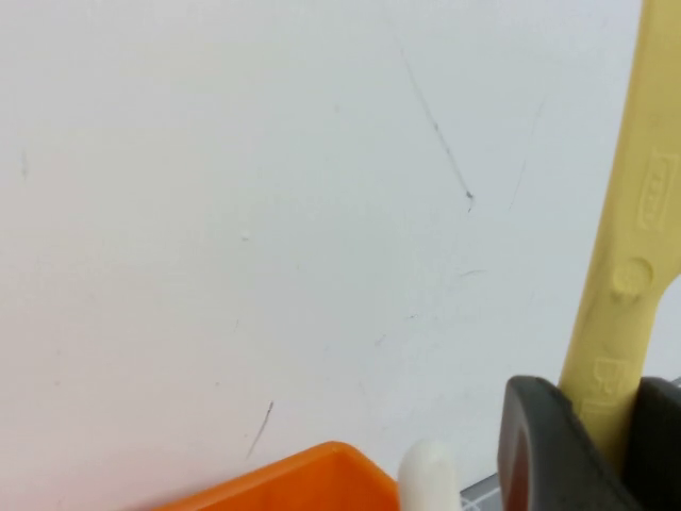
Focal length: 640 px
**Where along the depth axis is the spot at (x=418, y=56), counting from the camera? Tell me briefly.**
It's roughly 27.3 cm from the lens.

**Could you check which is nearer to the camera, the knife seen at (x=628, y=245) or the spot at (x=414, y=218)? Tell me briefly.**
It looks like the knife seen at (x=628, y=245) is nearer.

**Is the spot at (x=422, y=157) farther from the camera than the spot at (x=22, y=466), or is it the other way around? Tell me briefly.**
Looks like the spot at (x=422, y=157).

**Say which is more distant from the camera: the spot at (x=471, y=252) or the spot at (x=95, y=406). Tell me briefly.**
The spot at (x=471, y=252), it's more distant.

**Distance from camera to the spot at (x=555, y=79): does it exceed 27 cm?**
yes

